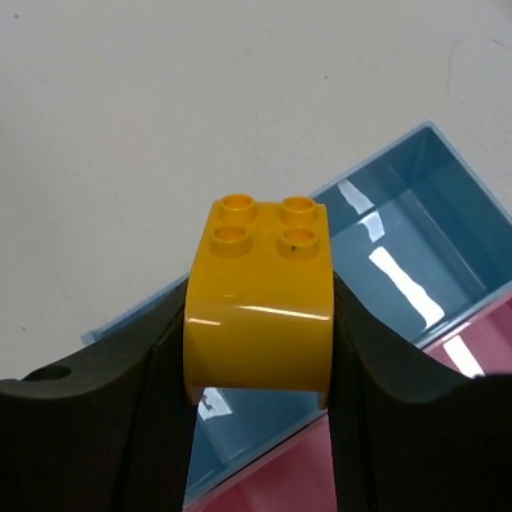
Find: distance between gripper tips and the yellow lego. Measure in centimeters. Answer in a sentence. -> Measured at the fingertips, my distance to the yellow lego is 4.0 cm.
